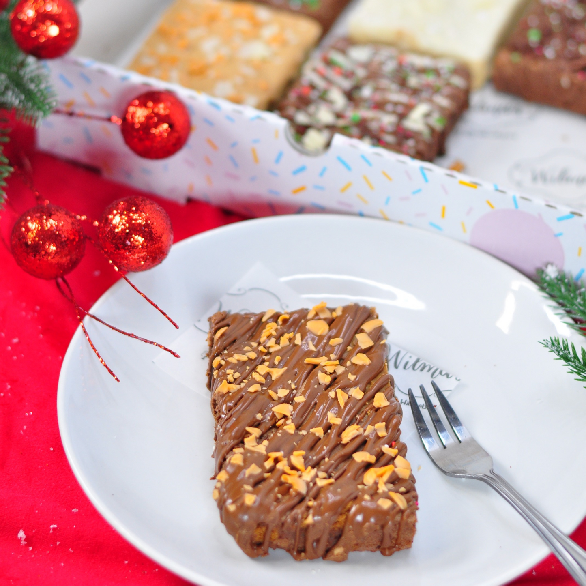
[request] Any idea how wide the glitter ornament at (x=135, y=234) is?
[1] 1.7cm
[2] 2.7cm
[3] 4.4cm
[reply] 2
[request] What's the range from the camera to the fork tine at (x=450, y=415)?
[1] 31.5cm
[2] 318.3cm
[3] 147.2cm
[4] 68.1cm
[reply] 1
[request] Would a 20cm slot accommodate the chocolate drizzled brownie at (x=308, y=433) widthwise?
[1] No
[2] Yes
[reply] 2
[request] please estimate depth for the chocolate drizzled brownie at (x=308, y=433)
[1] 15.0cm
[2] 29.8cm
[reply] 2
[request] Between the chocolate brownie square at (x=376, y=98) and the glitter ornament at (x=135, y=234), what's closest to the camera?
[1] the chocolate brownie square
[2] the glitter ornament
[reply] 2
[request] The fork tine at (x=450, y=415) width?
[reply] 0.4cm
